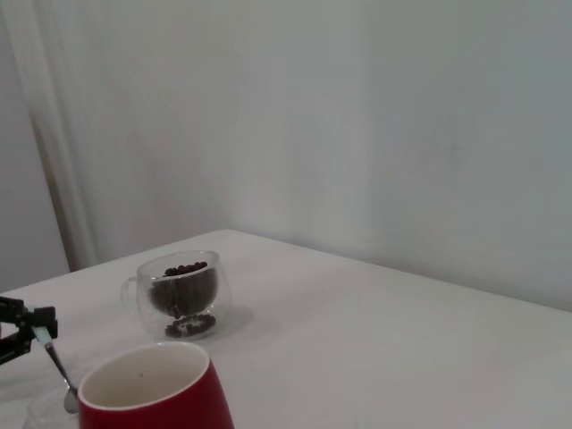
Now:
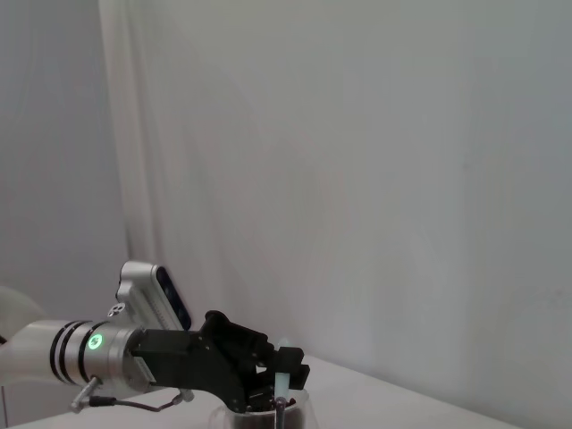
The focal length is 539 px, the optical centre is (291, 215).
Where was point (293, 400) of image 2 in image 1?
[205, 263]
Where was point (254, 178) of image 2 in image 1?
[162, 50]
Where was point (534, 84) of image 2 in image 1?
out of view
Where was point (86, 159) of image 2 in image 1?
out of view
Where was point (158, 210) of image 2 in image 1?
[66, 92]
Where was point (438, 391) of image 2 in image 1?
[348, 251]
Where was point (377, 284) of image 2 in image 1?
[291, 155]
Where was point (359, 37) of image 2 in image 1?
out of view
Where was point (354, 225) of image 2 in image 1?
[267, 96]
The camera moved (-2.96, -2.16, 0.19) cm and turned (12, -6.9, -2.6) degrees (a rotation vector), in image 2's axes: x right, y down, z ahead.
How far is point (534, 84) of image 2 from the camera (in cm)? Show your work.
Match in image 1: out of view, so can't triangulate
Depth ≈ 57.5 cm
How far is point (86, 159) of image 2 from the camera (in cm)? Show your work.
Match in image 1: out of view, so can't triangulate
Depth ≈ 162.5 cm
